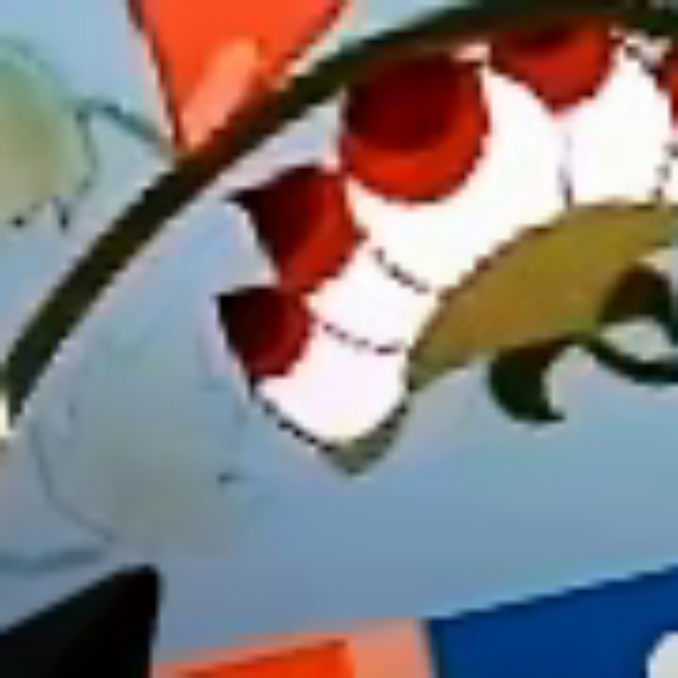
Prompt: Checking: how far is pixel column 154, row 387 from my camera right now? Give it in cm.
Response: About 35.6 centimeters from the camera.

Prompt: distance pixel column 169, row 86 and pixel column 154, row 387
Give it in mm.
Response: Around 60 millimeters, point to point.

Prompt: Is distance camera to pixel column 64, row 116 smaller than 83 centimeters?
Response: yes

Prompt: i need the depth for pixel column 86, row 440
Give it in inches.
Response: It's about 14.2 inches away.

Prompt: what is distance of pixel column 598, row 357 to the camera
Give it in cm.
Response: It's 35.1 centimeters away.

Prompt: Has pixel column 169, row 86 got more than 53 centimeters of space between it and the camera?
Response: no

